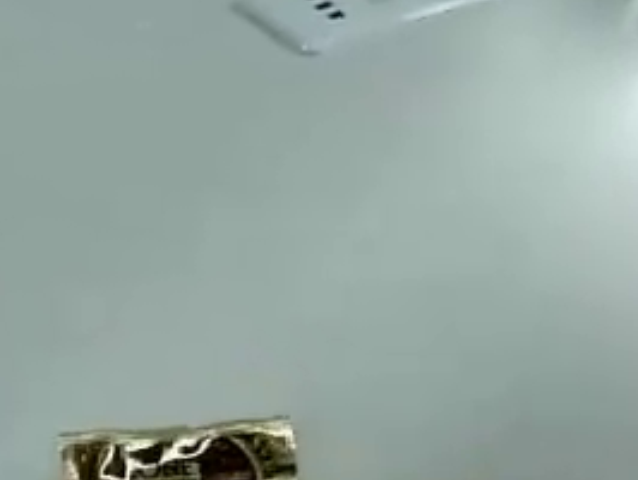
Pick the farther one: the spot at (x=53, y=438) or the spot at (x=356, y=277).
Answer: spot at (x=356, y=277)
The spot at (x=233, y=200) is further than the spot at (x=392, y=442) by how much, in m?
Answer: 0.031
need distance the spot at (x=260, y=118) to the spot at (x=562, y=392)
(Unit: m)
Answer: 0.166
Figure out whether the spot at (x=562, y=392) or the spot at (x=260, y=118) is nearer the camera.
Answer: spot at (x=562, y=392)
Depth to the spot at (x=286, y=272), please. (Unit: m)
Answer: 0.173
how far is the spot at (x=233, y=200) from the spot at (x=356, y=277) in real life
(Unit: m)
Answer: 0.052
